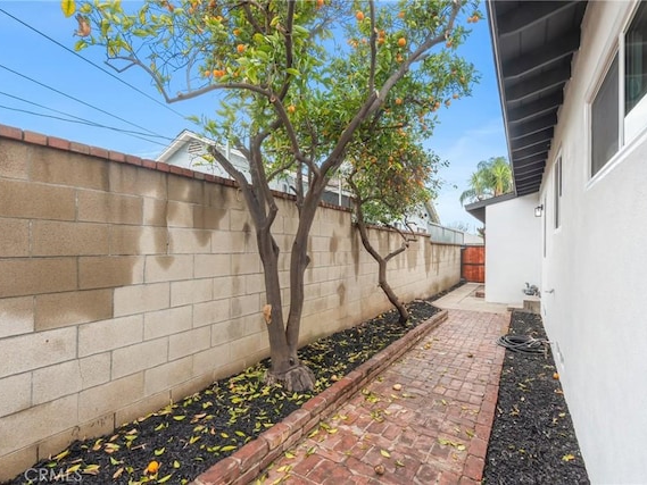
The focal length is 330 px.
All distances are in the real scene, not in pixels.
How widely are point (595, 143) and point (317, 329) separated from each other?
423 centimetres

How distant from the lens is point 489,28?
3003mm

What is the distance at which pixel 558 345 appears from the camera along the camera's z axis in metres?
4.56

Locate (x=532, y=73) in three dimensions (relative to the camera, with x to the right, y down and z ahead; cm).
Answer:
(252, -205, 403)

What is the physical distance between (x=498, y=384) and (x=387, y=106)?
394 centimetres

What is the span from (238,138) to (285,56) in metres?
1.25

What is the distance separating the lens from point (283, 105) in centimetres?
302

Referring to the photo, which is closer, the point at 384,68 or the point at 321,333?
the point at 384,68

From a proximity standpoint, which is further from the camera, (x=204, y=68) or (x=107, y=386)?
(x=204, y=68)

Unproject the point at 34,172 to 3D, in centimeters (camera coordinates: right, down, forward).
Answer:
(-202, -49, 223)

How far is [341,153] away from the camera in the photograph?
12.0 feet

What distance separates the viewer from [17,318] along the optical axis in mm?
2146

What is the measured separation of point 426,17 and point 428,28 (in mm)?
117

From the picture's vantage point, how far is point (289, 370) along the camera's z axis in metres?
3.71

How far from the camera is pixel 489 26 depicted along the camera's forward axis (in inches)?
116

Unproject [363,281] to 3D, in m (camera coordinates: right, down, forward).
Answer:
(0.83, 0.82, 6.95)

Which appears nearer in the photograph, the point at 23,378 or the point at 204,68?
the point at 23,378

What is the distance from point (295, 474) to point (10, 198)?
2828 mm

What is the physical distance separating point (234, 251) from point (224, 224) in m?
0.35

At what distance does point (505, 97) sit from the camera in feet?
13.9

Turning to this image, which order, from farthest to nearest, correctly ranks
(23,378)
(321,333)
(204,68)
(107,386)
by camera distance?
(321,333) → (204,68) → (107,386) → (23,378)

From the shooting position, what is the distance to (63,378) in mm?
2376

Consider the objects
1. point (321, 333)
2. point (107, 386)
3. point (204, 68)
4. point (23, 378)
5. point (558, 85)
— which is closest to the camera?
point (23, 378)
